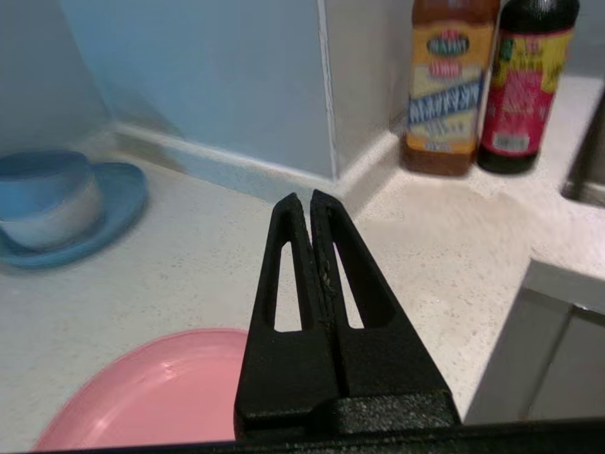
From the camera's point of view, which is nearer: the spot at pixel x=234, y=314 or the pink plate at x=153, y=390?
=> the pink plate at x=153, y=390
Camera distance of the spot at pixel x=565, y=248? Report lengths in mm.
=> 366 mm
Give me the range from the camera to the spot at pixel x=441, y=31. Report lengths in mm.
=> 379 mm
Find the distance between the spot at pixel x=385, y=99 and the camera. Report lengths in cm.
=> 44.9 cm
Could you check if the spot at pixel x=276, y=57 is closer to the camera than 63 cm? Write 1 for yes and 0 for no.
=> 1
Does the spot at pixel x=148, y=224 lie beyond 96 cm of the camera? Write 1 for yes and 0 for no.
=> 0
